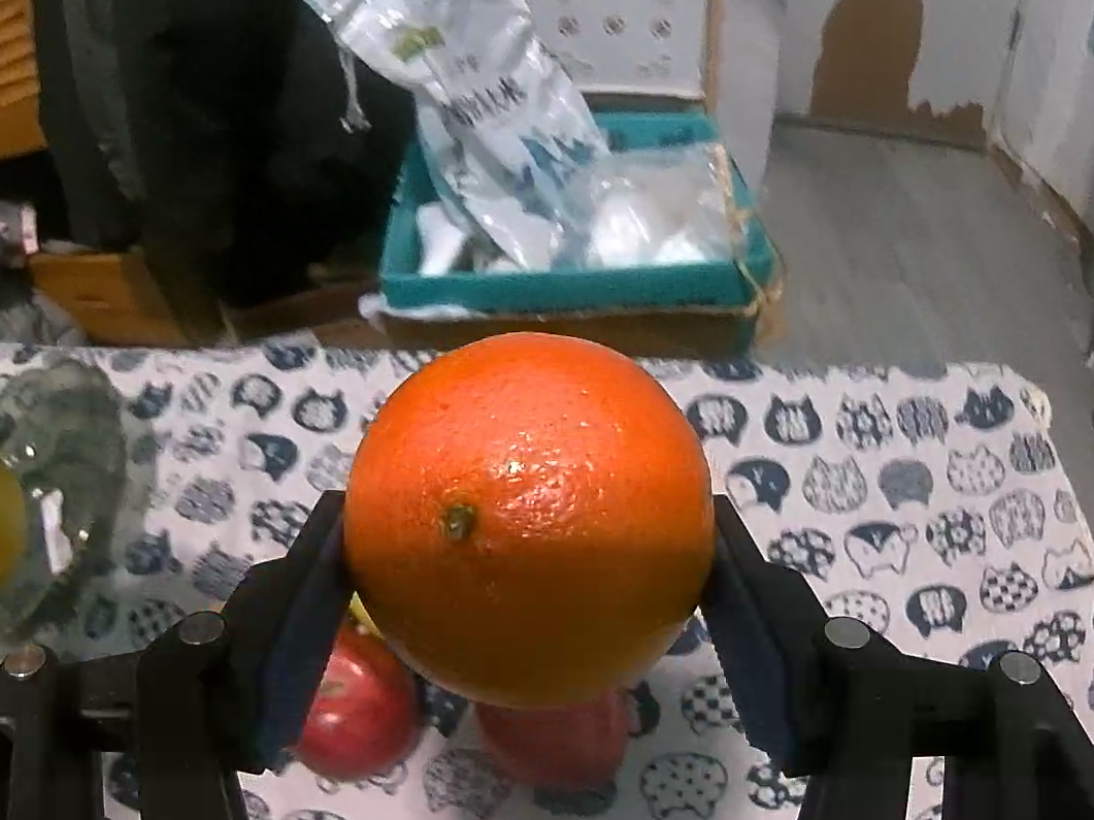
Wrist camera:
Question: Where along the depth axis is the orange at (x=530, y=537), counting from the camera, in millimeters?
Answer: 84

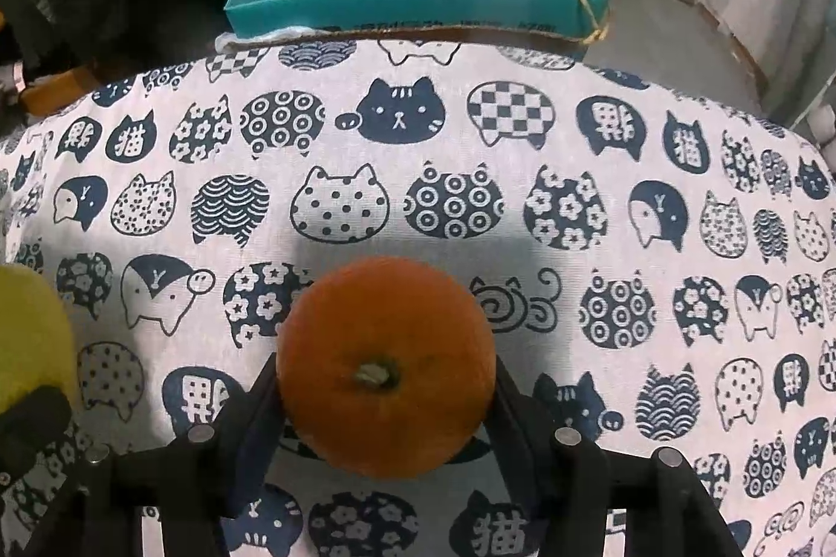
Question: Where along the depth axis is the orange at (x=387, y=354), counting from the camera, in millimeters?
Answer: 80

